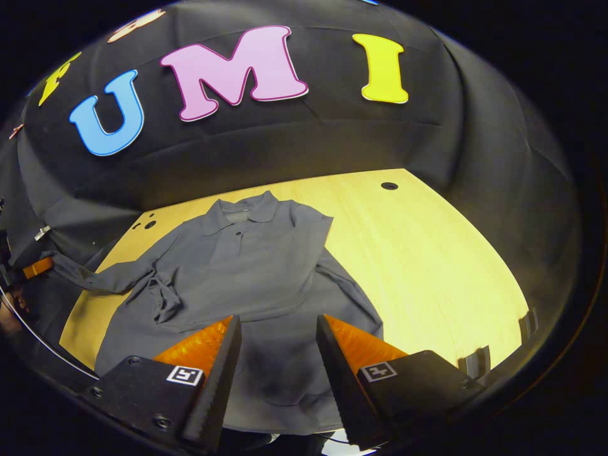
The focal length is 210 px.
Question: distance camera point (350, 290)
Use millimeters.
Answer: 303 mm from the camera.

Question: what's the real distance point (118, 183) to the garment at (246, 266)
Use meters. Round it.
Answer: That's roughly 0.60 m.

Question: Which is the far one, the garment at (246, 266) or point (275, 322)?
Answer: The garment at (246, 266), it's more distant.

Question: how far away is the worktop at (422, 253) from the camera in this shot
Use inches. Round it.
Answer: Roughly 14 in from the viewpoint.

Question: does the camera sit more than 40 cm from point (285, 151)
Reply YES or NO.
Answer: YES

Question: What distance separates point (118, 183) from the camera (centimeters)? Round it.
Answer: About 47 cm from the camera.

